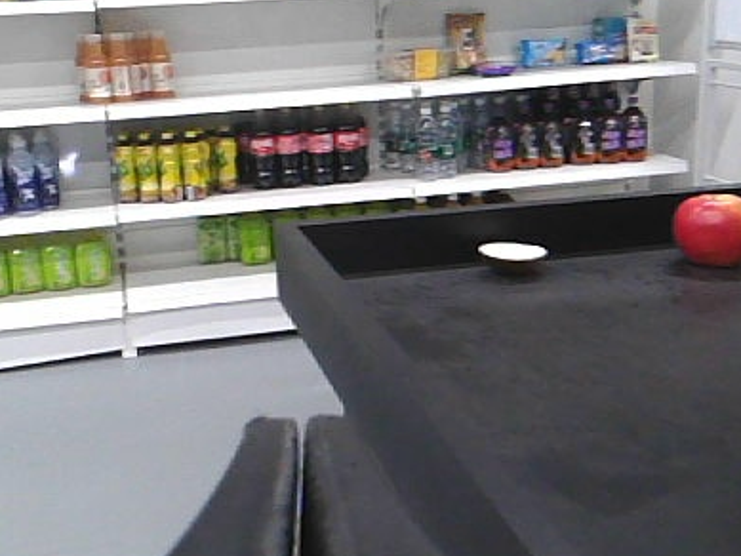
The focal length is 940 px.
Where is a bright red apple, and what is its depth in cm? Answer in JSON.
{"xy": [715, 227], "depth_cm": 112.7}
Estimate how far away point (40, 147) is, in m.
2.801
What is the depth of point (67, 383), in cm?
260.8
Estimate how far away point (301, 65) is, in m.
3.039
